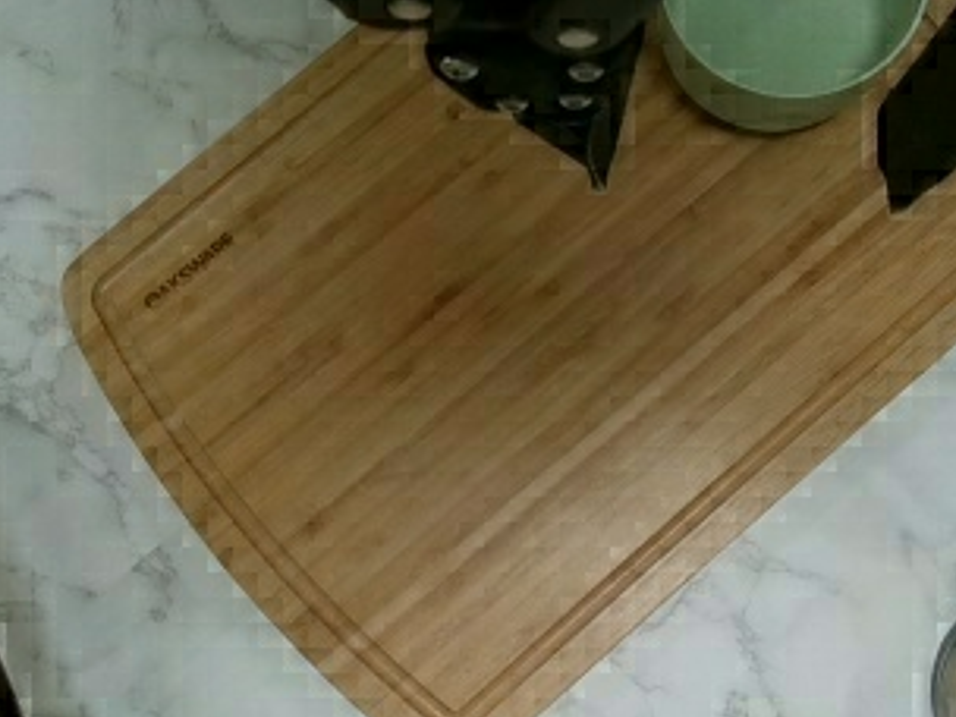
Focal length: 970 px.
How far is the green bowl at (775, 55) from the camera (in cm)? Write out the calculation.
True size ≈ 9.9 cm
Opposite edges: (671, 62), (888, 62)
Apparent size = 888 - 671 = 217 px
Depth = focal length * true size / apparent size = 970 * 9.9 / 217 = 44.3 cm
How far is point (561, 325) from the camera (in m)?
0.45
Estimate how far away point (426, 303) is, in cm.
45.0
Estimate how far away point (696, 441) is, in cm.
43.9
